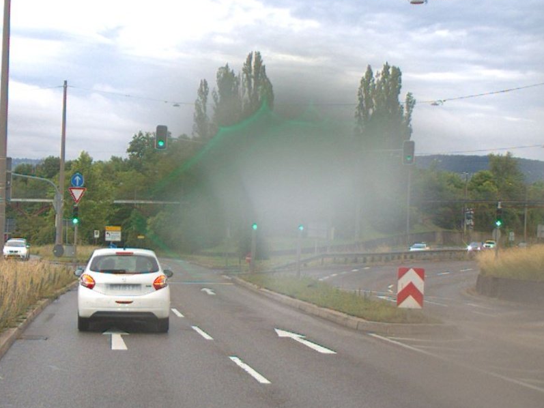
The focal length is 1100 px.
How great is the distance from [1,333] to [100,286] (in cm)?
383

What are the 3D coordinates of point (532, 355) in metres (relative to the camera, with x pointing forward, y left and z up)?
(17.40, -4.01, -2.24)

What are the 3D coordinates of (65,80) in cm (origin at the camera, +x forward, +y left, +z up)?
(7688, 1454, 826)

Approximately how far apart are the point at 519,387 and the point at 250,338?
21.4 ft

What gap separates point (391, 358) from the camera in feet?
51.9

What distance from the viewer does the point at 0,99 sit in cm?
3962

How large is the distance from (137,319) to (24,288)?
6572 mm

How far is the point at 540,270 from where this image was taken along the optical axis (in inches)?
1654

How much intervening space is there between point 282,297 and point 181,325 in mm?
11237

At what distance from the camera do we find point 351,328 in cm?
2145

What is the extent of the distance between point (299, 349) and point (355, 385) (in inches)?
161

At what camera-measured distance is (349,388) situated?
40.4ft

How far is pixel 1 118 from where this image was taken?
39737mm

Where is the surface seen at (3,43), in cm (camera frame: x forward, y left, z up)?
(3971, 976, 560)

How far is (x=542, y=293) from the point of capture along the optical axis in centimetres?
4007

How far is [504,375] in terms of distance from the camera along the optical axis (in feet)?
46.2

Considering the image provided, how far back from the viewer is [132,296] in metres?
18.8

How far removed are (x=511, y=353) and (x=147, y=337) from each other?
577cm
